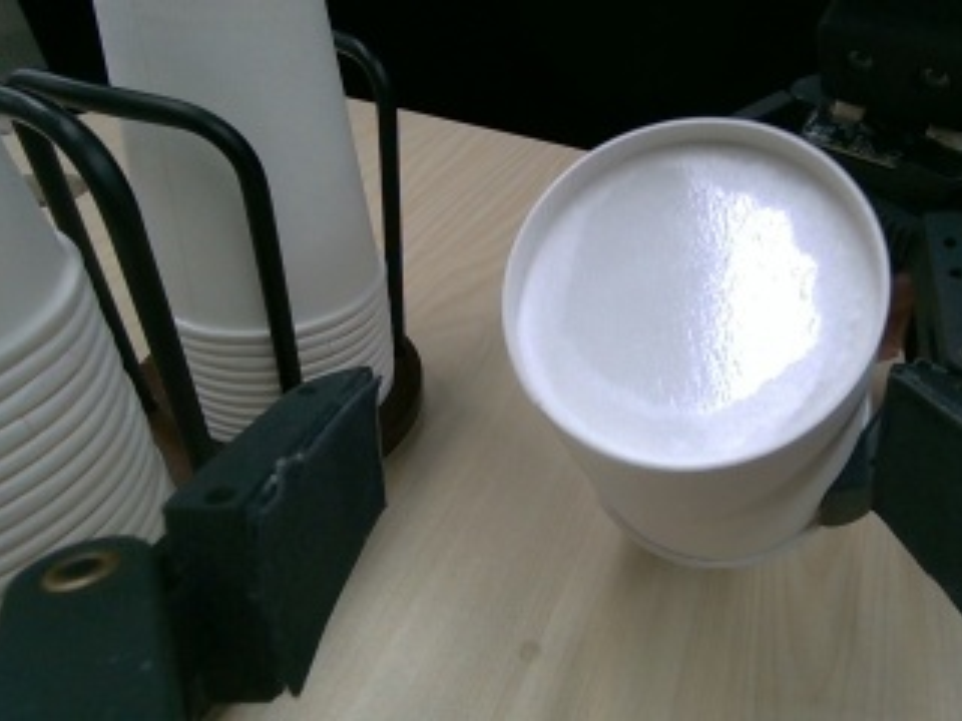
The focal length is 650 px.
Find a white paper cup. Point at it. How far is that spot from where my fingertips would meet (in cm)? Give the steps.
Where the fingertips would meet: pixel (625, 398), depth ≈ 11.2 cm
White paper cup: pixel (695, 283), depth ≈ 9.2 cm
Forward = object depth - fingertip depth = 9.2 - 11.2 = -2.0 cm
Right of the fingertips ≈ 0.8 cm
Down from the fingertips ≈ -1.7 cm
Distance = √(forward² + right² + down²) = √((-2.0)² + 0.8² + (-1.7)²) = 2.7 cm
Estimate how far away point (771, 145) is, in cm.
9.3
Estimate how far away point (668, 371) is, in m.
0.089
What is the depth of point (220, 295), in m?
0.185
